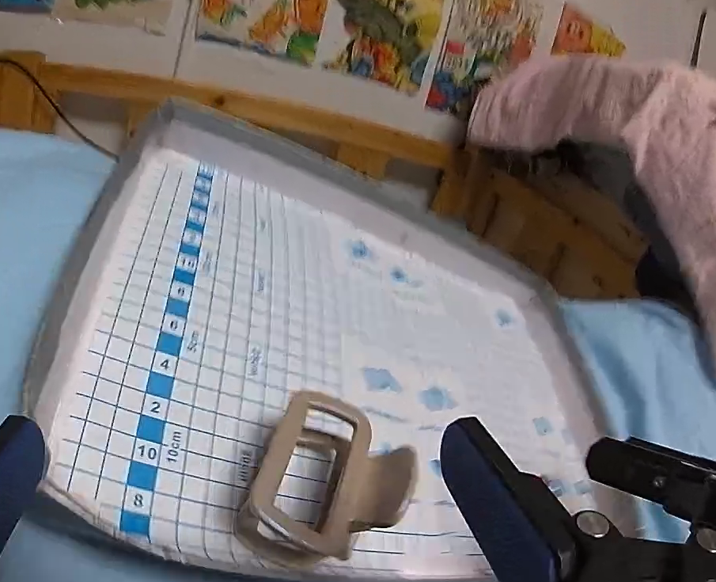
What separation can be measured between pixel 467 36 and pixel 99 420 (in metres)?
1.14

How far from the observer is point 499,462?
0.10 m

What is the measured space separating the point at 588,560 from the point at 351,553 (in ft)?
0.44

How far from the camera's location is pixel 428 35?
3.270ft

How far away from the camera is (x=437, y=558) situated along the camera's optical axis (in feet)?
0.66

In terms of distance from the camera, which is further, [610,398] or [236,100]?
[236,100]

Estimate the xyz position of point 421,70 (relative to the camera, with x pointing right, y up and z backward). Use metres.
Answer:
(0.166, 0.496, -1.038)

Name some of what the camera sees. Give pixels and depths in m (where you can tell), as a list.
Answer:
- grey-rimmed tray (92, 239): 0.175 m
- pink blanket (709, 175)

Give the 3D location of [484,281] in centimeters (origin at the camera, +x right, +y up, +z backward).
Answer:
(10.7, 0.8, -40.1)

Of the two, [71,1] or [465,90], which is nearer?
[71,1]

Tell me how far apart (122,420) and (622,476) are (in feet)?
0.64

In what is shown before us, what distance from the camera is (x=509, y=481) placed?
89 millimetres

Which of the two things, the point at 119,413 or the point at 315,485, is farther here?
the point at 315,485

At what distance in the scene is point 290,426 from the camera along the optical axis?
0.18 metres

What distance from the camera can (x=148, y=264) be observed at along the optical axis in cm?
21.1

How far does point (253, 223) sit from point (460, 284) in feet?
0.60

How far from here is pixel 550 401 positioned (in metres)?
0.35

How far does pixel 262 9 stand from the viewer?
34.40 inches
